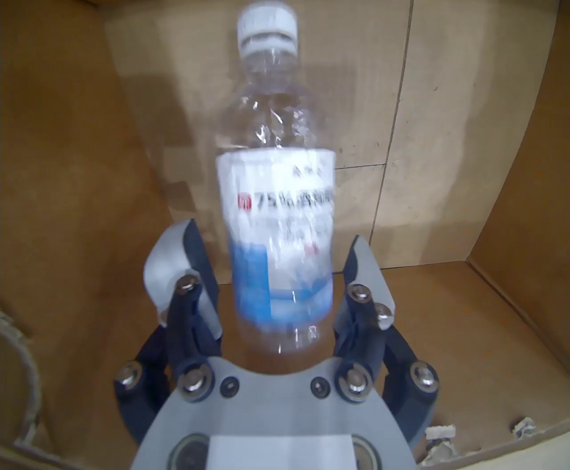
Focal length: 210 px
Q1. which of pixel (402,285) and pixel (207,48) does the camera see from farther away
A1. Pixel (402,285).

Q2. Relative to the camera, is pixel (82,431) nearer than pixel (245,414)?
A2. Nope.

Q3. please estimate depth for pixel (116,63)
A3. 0.12 metres.

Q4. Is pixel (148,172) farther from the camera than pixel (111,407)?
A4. Yep.

